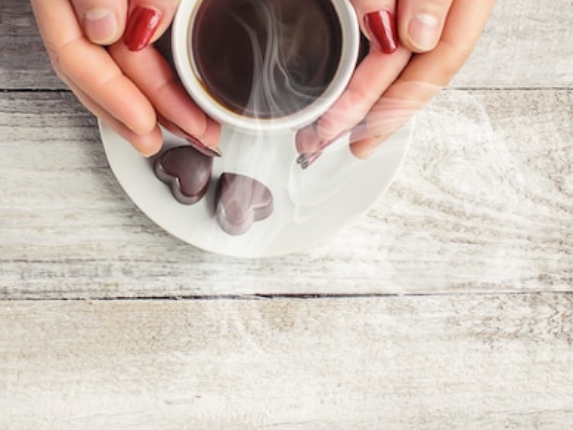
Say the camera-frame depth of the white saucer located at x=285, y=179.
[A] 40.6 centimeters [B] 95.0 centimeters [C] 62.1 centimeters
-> C
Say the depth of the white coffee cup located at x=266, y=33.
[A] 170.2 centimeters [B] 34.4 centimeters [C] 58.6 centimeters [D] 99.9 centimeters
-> C
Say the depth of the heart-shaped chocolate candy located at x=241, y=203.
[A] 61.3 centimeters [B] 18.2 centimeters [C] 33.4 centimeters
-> A
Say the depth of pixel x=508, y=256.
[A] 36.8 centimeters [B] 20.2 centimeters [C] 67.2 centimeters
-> C
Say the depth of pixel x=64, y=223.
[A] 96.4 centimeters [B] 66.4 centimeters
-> B
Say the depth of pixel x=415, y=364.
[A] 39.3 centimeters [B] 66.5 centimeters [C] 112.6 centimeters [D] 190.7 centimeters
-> B
